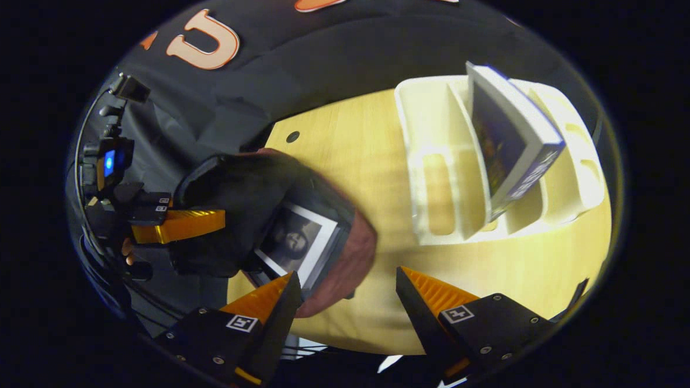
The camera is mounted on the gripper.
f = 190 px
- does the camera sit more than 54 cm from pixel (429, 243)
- no
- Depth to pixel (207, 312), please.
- roughly 6.1 cm
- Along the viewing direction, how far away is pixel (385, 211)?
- roughly 38.2 cm
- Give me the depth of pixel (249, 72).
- roughly 40.0 cm
